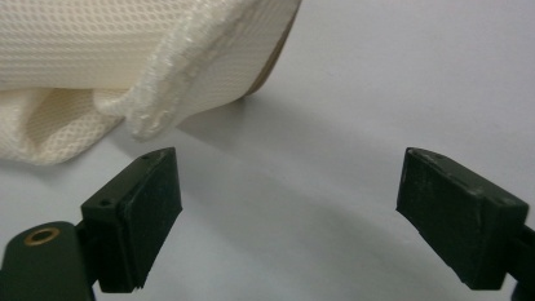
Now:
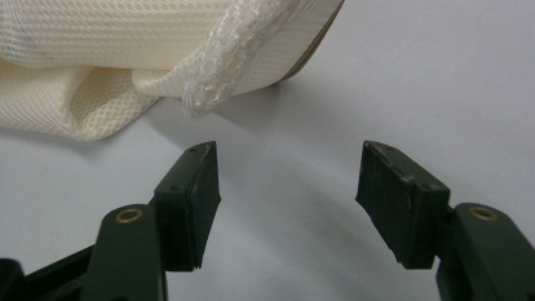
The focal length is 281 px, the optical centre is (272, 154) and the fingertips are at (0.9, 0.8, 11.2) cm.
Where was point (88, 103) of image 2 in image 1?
[48, 126]
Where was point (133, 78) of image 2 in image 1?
[95, 98]
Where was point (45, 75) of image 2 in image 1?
out of view
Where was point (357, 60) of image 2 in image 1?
[320, 73]
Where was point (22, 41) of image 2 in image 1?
out of view
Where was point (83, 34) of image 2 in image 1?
[36, 56]
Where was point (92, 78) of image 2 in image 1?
[52, 99]
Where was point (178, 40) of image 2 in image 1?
[138, 59]
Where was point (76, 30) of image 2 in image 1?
[29, 52]
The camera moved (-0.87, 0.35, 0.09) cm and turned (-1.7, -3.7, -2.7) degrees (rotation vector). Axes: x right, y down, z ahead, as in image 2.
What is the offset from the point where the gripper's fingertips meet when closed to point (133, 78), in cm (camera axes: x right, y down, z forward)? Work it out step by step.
Same point in image 1: (95, 98)
Lens distortion: small, but the shift is too small to rely on once the turn is undone
Estimated depth ≈ 17.8 cm
Right of the camera = (x − centre x) × depth / focal length = (133 − 272) × 17.8 / 281 = -8.8 cm
Down from the camera = (y − centre y) × depth / focal length = (78 − 154) × 17.8 / 281 = -4.8 cm
From the fingertips = (right, down, depth) − fingertips = (-8.8, -4.8, 17.8) − (0.9, 0.8, 11.2) = (-9.7, -5.6, 6.6) cm
If I closed now, would that point be between the fingertips? no
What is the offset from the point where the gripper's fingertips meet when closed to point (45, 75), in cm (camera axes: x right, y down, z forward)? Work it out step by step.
Same point in image 1: out of view, so can't triangulate
Estimated depth ≈ 18.8 cm
Right of the camera = (x − centre x) × depth / focal length = (45 − 272) × 18.8 / 281 = -15.2 cm
Down from the camera = (y − centre y) × depth / focal length = (75 − 154) × 18.8 / 281 = -5.3 cm
From the fingertips = (right, down, depth) − fingertips = (-15.2, -5.3, 18.8) − (0.9, 0.8, 11.2) = (-16.1, -6.1, 7.6) cm
If I closed now, would that point be between the fingertips? no
